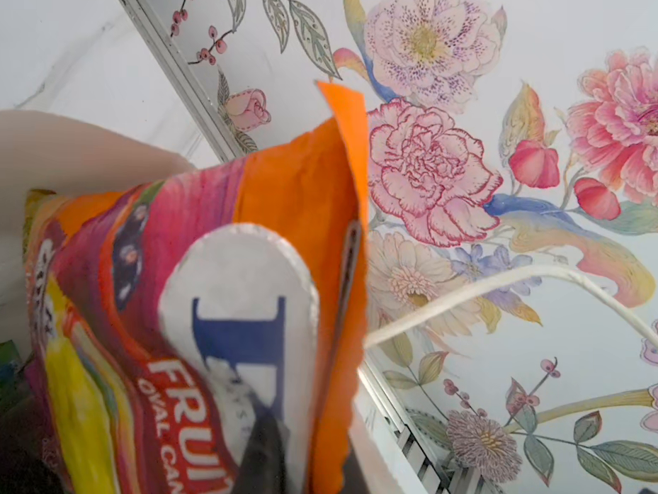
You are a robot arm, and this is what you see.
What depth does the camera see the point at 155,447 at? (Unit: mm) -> The point at 155,447 sits about 124 millimeters away.
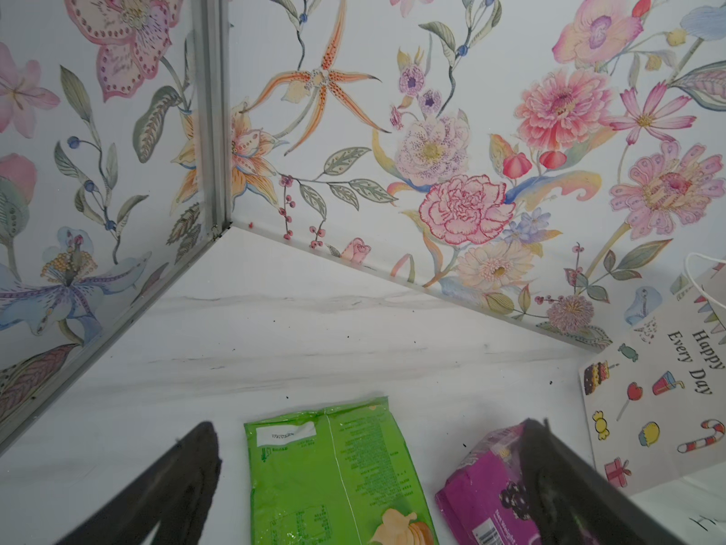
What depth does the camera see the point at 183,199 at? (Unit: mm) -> The point at 183,199 sits about 512 millimeters away.
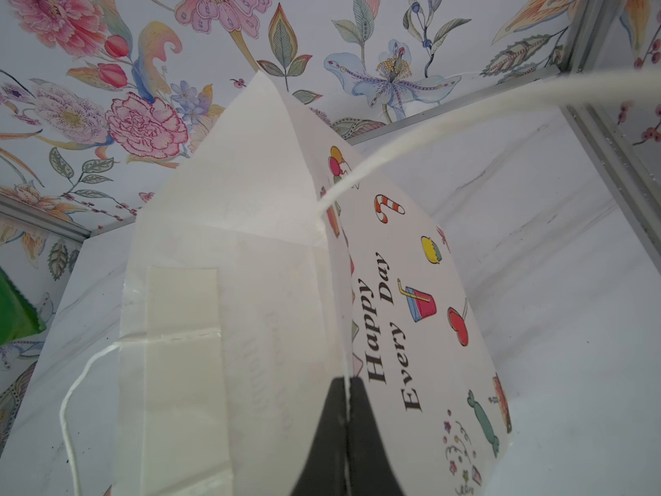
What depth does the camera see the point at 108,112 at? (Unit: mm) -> The point at 108,112 sits about 511 millimeters away.
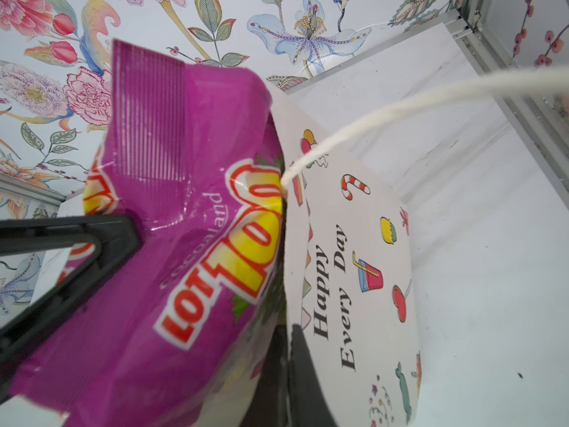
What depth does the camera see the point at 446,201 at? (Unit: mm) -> The point at 446,201 sits about 326 millimeters away.
